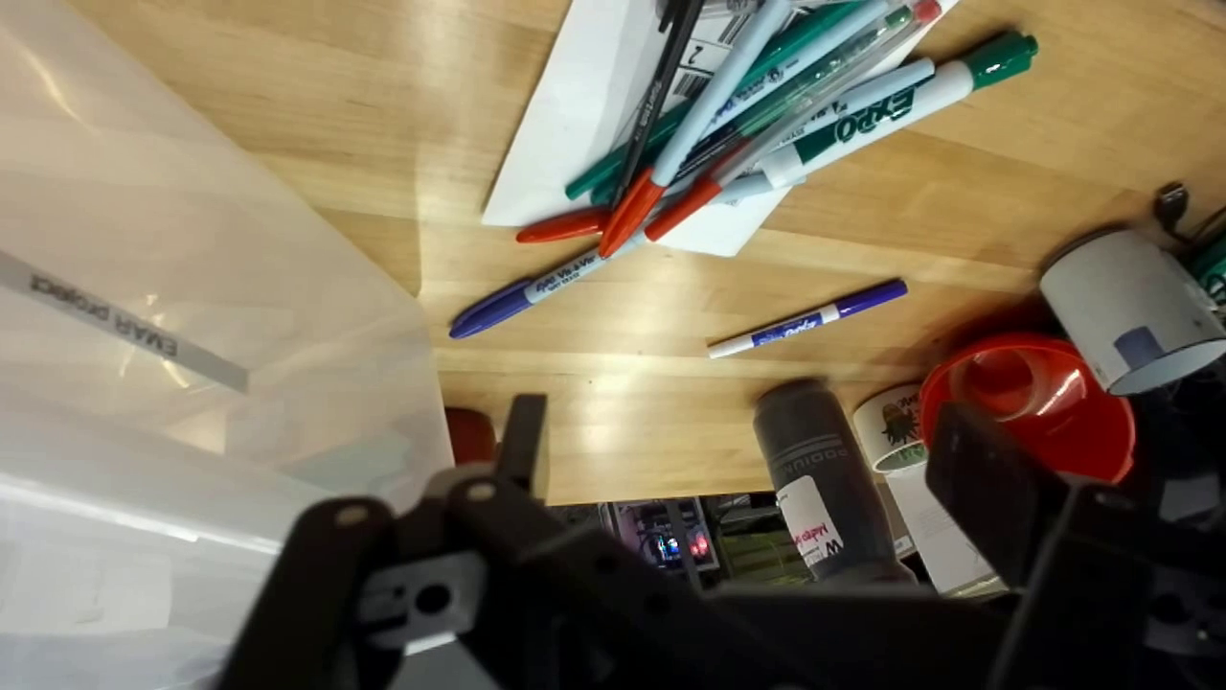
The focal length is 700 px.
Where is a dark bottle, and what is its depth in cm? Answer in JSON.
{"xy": [814, 471], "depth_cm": 54.8}
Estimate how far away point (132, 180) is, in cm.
24.2
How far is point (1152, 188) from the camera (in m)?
0.453
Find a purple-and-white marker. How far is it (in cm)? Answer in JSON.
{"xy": [809, 319], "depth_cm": 48.3}
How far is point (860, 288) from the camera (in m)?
0.479
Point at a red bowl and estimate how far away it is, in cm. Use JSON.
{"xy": [1091, 422], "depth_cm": 55.3}
